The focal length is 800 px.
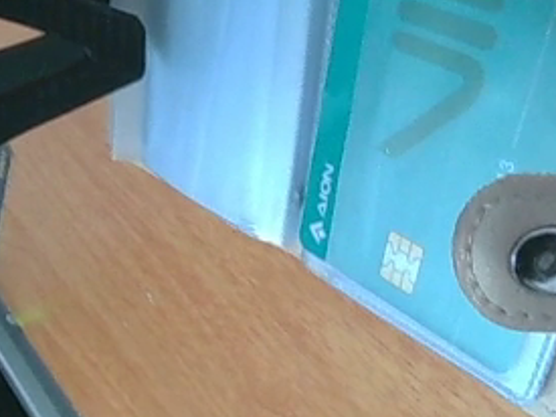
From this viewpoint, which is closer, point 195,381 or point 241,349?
point 241,349

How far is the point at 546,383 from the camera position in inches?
5.76

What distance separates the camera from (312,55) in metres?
0.168

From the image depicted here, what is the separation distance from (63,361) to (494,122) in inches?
9.76

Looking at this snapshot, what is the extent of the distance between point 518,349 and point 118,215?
157 mm

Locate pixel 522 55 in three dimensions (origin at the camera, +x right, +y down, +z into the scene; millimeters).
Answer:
(39, -25, 131)

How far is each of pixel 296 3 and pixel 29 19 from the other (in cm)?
6.2

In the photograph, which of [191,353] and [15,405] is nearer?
[191,353]

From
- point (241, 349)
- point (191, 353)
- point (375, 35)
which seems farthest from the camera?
point (191, 353)

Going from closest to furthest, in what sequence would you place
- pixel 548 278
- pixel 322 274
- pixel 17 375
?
pixel 548 278 → pixel 322 274 → pixel 17 375

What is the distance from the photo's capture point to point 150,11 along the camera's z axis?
20.8 cm

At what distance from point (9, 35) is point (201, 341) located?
0.473 feet

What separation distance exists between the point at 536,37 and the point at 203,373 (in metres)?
0.157

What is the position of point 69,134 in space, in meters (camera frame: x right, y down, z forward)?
(-0.075, -0.026, 0.280)

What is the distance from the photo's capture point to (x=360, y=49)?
0.154m

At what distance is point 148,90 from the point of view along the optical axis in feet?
0.713

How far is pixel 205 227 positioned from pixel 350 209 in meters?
0.073

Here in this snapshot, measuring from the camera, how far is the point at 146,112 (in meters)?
0.221

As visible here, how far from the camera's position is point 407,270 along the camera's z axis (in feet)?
0.519

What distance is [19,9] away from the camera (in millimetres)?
177

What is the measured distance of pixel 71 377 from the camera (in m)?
0.333

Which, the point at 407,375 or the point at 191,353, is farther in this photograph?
the point at 191,353

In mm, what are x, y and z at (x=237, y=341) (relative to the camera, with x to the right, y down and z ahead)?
(-12, 38, 229)
